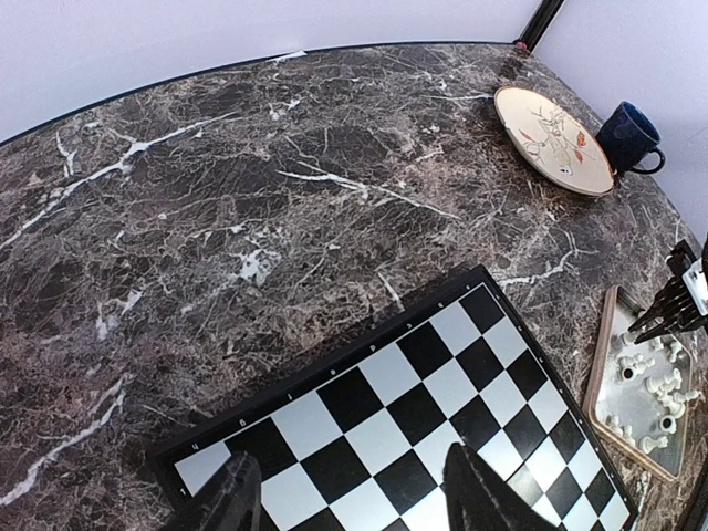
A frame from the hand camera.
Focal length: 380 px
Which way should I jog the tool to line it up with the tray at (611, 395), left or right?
right

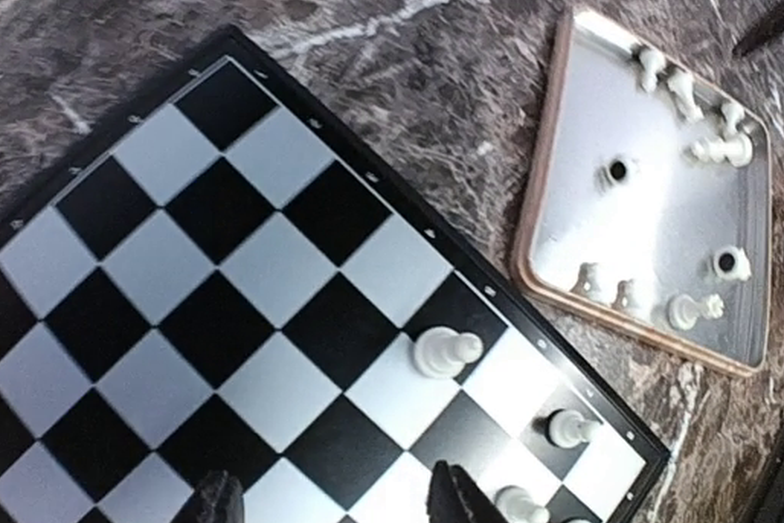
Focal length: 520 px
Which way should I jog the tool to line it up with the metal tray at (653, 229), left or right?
right

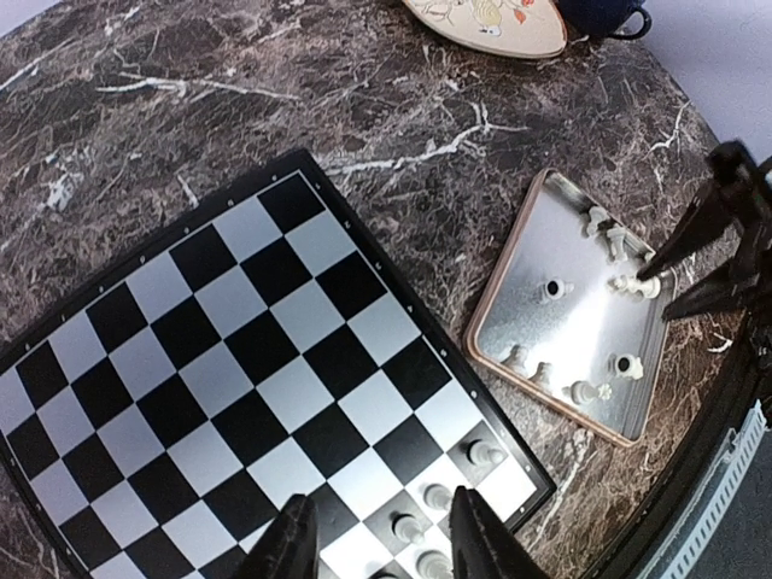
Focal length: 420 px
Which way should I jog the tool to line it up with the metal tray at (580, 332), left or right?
right

